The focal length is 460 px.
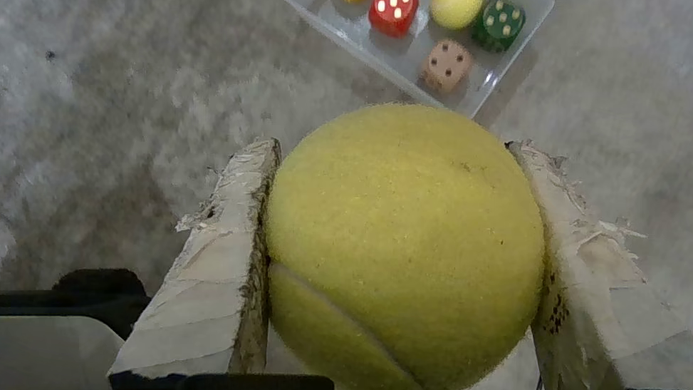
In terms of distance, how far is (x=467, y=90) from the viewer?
561mm

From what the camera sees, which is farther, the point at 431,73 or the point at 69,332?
the point at 431,73

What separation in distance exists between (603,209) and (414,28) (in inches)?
12.86

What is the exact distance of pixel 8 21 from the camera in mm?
618

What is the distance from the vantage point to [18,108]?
0.61 meters

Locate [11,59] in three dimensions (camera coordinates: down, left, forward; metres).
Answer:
(-0.183, 0.454, 0.616)

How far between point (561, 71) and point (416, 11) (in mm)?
199

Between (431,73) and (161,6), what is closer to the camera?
(431,73)

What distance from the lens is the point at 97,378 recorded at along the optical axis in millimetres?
344

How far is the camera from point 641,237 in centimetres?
55.6

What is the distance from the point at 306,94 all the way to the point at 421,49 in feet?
0.51

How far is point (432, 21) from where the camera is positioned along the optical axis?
1.875ft

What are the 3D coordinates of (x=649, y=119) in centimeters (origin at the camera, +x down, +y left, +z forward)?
(-9.5, -37.9, 56.0)

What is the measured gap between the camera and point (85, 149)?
0.61 metres

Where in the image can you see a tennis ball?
(402, 247)

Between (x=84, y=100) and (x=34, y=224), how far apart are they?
0.18 metres

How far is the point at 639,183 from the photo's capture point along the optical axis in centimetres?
55.9

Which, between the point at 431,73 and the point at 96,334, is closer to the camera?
the point at 96,334
